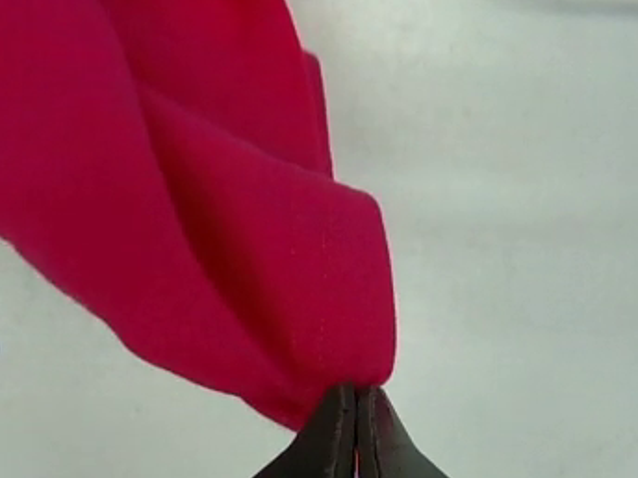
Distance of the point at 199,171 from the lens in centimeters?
Approximately 21.9 centimeters

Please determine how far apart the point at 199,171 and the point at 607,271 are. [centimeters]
Approximately 21.7 centimeters

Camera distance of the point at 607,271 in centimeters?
Approximately 34.4 centimeters

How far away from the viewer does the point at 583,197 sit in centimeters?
Approximately 33.7 centimeters

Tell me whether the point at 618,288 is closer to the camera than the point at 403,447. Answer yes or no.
No

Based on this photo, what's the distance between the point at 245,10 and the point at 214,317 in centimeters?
Approximately 12.8 centimeters

